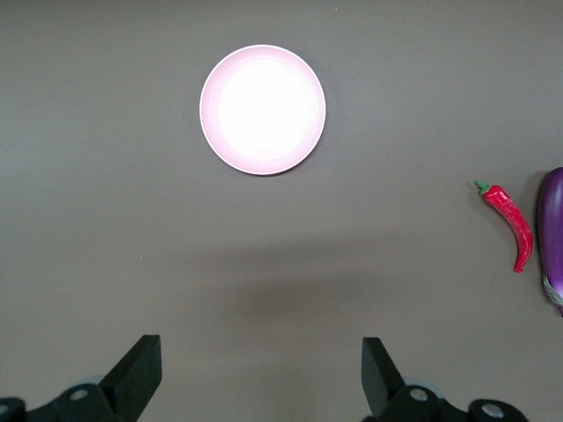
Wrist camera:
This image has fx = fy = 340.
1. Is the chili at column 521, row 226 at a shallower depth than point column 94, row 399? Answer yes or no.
no
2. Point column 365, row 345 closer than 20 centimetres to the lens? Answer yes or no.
yes
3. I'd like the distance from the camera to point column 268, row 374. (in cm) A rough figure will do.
61 centimetres
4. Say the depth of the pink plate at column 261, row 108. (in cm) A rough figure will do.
54 centimetres
